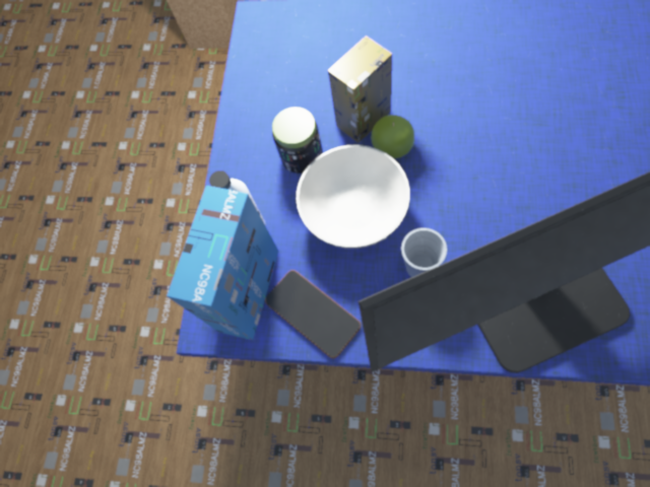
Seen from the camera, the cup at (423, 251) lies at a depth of 0.869 m.
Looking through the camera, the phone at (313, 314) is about 0.859 m away.
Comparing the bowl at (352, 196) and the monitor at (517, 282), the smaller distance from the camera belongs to the monitor.
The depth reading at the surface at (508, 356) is 0.802 m.
